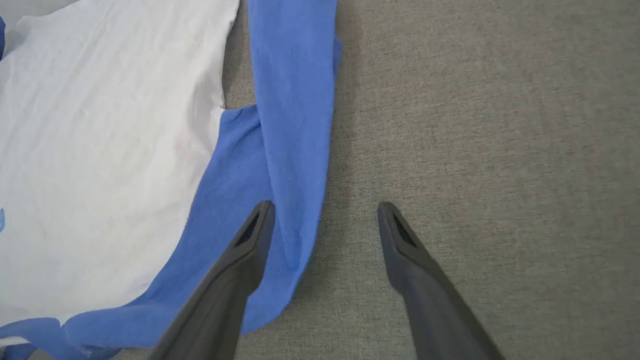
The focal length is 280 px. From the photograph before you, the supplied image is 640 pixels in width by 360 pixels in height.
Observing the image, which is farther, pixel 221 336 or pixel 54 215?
pixel 54 215

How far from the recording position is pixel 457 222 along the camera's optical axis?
14.5 centimetres

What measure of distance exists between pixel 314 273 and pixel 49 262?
0.676ft

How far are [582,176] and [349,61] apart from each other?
0.493ft

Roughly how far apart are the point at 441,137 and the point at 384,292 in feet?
0.305

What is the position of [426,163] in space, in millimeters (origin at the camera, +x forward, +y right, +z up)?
(156, 61, 9)

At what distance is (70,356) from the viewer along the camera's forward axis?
0.158m

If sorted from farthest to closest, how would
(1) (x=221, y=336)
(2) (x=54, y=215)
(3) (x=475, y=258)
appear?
1. (2) (x=54, y=215)
2. (3) (x=475, y=258)
3. (1) (x=221, y=336)

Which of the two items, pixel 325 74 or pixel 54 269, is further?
pixel 54 269

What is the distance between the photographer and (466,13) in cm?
18.0

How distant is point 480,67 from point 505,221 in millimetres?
95

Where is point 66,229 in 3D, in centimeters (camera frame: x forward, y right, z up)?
(20.7, -19.3, -3.7)

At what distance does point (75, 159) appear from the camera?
223 mm

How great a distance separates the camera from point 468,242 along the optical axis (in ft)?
0.463

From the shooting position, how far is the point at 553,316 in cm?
12.3

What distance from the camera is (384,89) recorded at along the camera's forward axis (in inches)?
6.90

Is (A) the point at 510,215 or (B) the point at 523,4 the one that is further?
(B) the point at 523,4

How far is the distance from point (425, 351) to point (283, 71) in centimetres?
16.0

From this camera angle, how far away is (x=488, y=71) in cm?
16.3

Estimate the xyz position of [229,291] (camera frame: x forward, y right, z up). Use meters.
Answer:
(0.072, -0.023, -0.029)

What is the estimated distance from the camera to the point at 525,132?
5.81 inches

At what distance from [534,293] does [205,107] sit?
227 millimetres

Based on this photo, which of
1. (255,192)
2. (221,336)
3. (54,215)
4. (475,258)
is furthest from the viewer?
(54,215)
